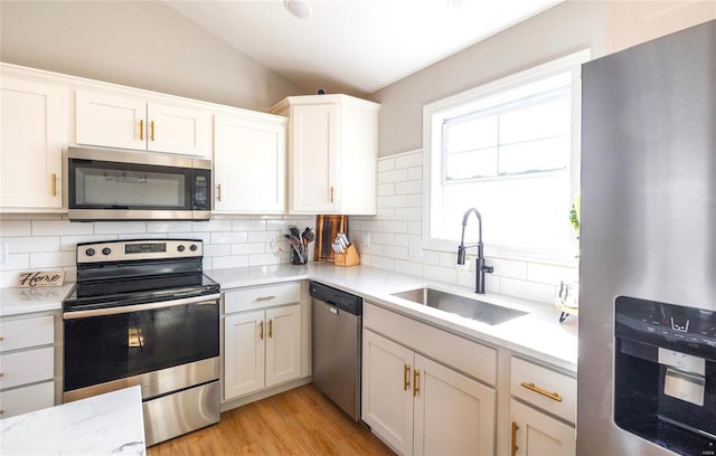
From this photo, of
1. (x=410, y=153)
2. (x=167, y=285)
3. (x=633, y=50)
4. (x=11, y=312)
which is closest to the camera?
(x=633, y=50)

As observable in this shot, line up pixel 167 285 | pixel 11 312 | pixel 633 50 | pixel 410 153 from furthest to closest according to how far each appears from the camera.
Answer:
1. pixel 410 153
2. pixel 167 285
3. pixel 11 312
4. pixel 633 50

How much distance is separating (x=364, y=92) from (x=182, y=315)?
86.8 inches

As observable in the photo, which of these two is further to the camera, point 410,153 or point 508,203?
point 410,153

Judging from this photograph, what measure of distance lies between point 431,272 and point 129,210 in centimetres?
194

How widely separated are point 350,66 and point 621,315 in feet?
7.78

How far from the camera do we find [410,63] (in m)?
2.31

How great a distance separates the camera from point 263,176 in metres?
2.50

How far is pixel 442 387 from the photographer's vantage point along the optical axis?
1483 mm

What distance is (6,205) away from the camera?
1699 millimetres

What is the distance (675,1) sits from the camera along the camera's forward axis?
0.76m

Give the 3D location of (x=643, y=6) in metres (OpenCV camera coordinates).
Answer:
(0.71, -0.55, 0.81)

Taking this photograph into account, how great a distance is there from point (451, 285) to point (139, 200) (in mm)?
2004

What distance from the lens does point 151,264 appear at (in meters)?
2.23

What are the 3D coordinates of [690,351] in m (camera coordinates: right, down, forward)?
(0.66, 0.24, 0.65)

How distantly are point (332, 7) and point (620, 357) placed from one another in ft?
7.01

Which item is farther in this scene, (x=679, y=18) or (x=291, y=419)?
(x=291, y=419)

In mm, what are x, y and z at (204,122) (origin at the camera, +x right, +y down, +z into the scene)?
(-1046, -719, 2227)

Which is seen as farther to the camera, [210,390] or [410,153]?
[410,153]

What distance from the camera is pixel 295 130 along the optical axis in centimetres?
256

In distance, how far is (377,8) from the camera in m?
1.88

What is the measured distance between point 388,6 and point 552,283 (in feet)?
5.71

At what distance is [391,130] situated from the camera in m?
2.65
